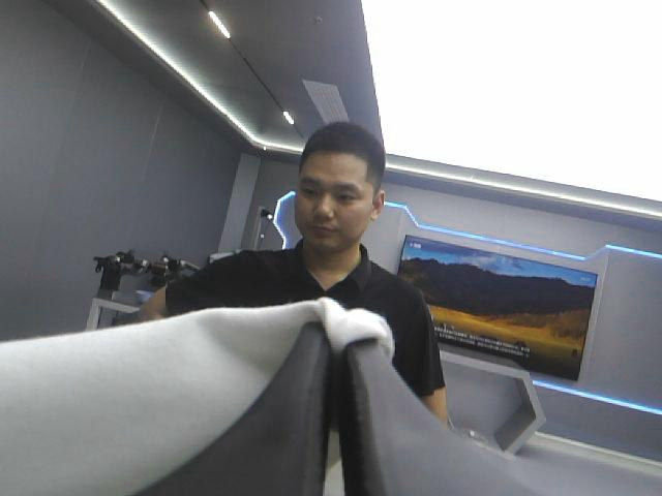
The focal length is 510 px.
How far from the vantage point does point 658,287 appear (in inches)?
185.77

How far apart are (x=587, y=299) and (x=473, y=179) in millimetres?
1531

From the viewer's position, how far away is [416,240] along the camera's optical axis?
4969 millimetres

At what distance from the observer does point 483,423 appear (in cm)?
420.9

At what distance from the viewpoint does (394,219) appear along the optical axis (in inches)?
198.46

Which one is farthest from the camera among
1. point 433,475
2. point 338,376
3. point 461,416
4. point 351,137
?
point 461,416

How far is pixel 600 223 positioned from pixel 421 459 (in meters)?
5.502

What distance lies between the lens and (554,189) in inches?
183.37

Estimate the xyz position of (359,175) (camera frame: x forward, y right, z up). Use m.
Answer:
(0.948, 0.055, 0.091)

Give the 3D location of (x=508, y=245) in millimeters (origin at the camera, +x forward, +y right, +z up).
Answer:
(4914, 1708, -206)

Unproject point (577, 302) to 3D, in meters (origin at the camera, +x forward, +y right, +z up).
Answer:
(4.756, 2.285, -0.725)

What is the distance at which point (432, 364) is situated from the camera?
1.050m

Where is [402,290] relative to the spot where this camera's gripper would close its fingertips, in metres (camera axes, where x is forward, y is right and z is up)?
(0.942, 0.150, -0.108)

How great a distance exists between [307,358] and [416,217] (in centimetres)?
501.3

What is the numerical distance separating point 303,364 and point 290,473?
33 millimetres

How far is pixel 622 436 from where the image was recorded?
4.445 meters

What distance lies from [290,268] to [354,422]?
3.274 feet

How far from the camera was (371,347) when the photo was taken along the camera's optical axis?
103 millimetres

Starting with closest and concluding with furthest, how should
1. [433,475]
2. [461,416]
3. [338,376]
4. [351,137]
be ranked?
[433,475]
[338,376]
[351,137]
[461,416]

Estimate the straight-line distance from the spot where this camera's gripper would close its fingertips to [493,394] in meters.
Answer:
4.571

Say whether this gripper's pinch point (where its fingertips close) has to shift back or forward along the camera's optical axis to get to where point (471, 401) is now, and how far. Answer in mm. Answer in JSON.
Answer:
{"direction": "forward", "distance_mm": 4139}

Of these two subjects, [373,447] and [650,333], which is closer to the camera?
[373,447]

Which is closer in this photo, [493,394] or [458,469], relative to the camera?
[458,469]

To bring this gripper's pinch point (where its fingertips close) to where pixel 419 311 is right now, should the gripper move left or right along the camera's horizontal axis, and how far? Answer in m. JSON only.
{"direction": "right", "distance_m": 0.183}

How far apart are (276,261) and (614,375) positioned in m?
4.571

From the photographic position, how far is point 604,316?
4722 mm

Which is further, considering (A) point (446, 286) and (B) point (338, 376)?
(A) point (446, 286)
